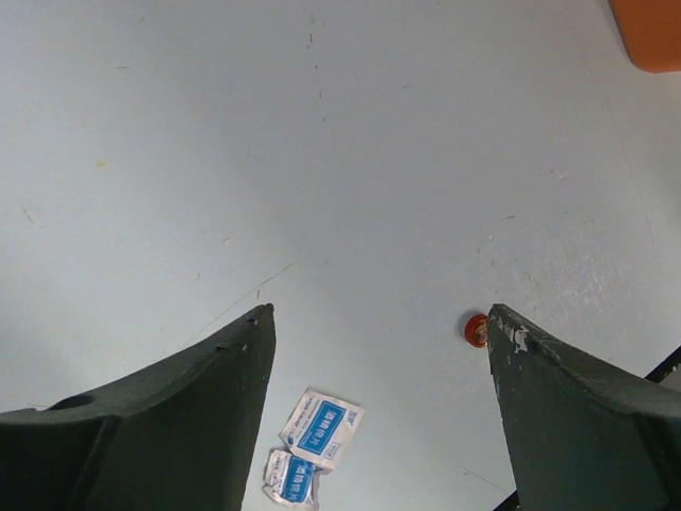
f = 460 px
Operator: How much approach distance remains between the fingertips and the white-and-blue pack near [316, 435]? In centimeters, please. Number only.
Robot: 3.2
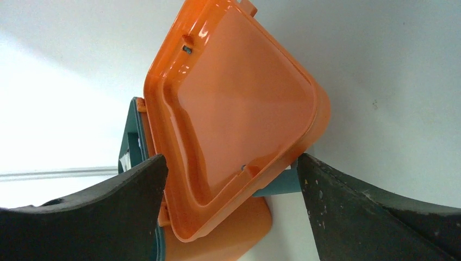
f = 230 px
Operator: How much approach distance remains between the fingertips and the lid near [237, 103]? In centimeters, please. Number only.
Robot: 6.2
